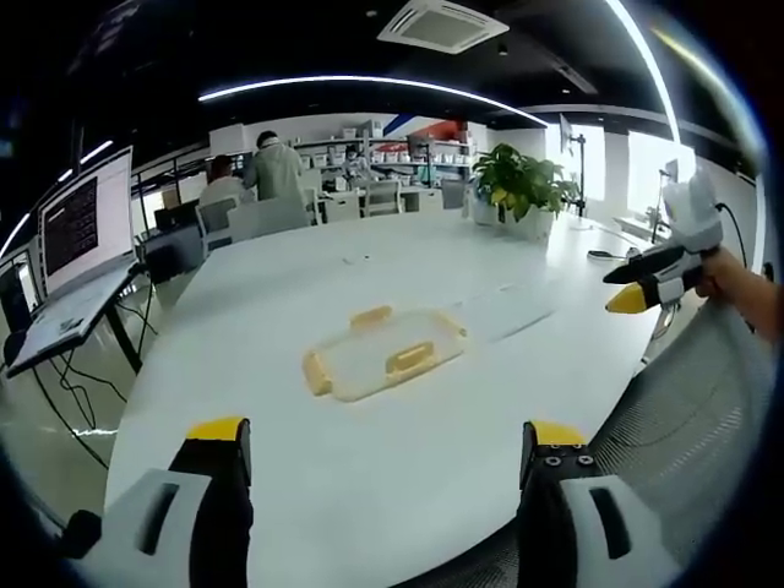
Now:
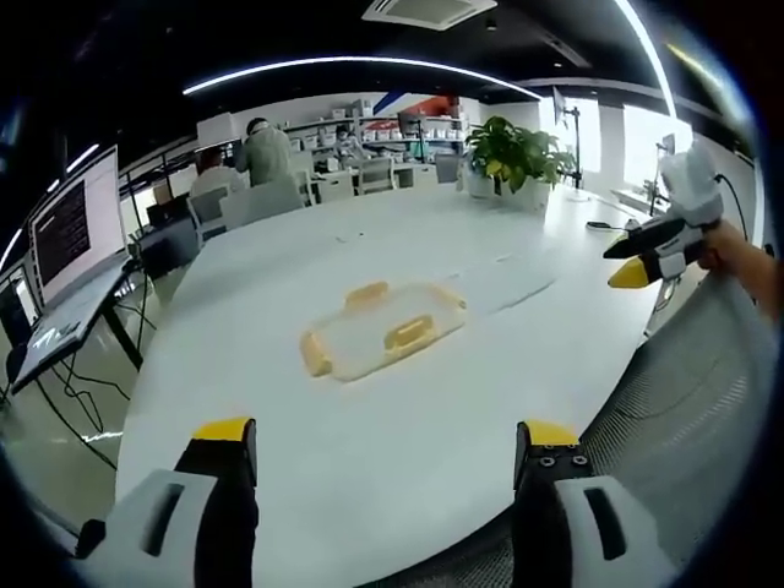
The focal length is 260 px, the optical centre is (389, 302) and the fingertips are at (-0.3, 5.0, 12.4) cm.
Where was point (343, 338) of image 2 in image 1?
[346, 359]
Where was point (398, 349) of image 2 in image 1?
[398, 374]
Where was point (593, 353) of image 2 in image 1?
[590, 381]
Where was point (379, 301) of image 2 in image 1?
[382, 325]
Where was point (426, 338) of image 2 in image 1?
[426, 364]
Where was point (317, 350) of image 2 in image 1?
[319, 370]
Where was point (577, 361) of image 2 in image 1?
[575, 389]
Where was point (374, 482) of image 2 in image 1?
[373, 498]
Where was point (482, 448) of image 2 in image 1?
[482, 469]
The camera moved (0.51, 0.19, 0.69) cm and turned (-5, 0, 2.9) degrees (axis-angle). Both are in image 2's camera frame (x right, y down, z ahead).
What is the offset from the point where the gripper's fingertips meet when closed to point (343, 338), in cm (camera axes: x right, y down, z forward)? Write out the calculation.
Same point in image 1: (346, 359)
Lens distortion: small
With the camera's turn undone = (346, 359) rotated by (5, 0, -2.9) degrees = (349, 338)
Disparity in x = 349 − 343 = 6 px, too small to triangulate
Depth ≈ 30.5 cm
Right of the camera = (x − centre x) × depth ÷ focal length = (343 − 389) × 30.5 ÷ 260 = -5.4 cm
Down from the camera = (y − centre y) × depth ÷ focal length = (338 − 302) × 30.5 ÷ 260 = 4.2 cm
Offset = (right, down, depth) − fingertips = (-5.4, 4.2, 30.5) − (-0.3, 5.0, 12.4) = (-5.1, -0.8, 18.1) cm
Between the fingers? no
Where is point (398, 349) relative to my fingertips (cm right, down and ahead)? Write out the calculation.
Same point in image 1: (398, 374)
Lens distortion: small
With the camera's turn undone = (398, 374) rotated by (5, 0, -2.9) degrees = (401, 350)
Disparity in x = 401 − 398 = 3 px, too small to triangulate
Depth ≈ 26.4 cm
Right of the camera = (x − centre x) × depth ÷ focal length = (398 − 389) × 26.4 ÷ 260 = 0.9 cm
Down from the camera = (y − centre y) × depth ÷ focal length = (349 − 302) × 26.4 ÷ 260 = 4.8 cm
Offset = (right, down, depth) − fingertips = (0.9, 4.8, 26.4) − (-0.3, 5.0, 12.4) = (1.2, -0.2, 14.0) cm
Between the fingers? no
